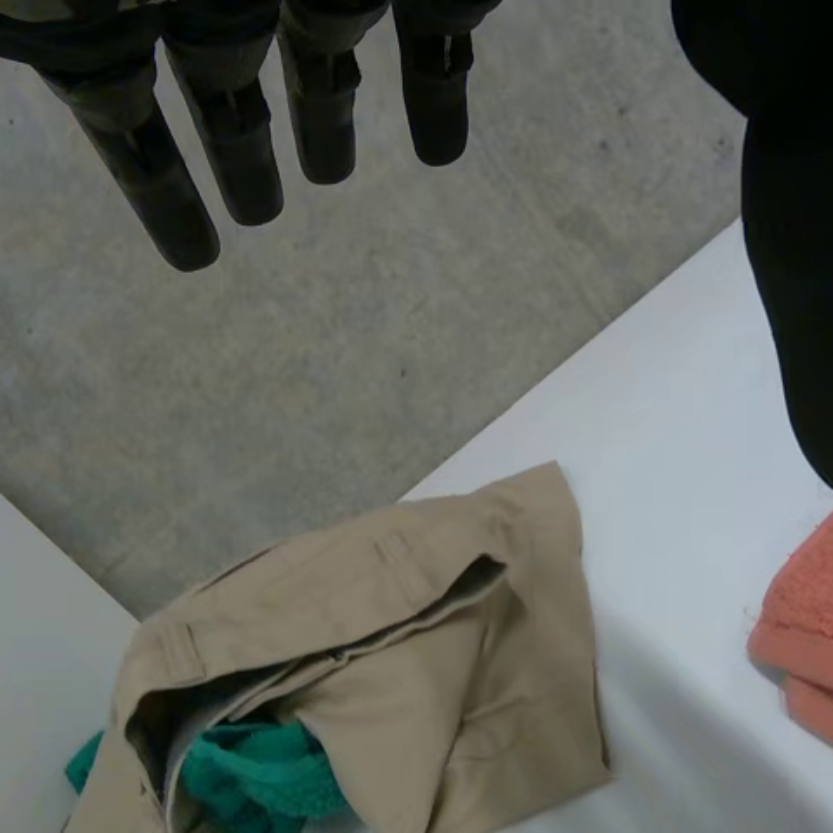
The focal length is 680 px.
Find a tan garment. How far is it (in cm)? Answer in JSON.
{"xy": [386, 677], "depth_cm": 32.8}
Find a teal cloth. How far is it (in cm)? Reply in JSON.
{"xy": [231, 771], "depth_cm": 28.1}
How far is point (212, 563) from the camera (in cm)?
68.5
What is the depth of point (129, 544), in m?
0.663
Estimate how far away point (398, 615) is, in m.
0.347
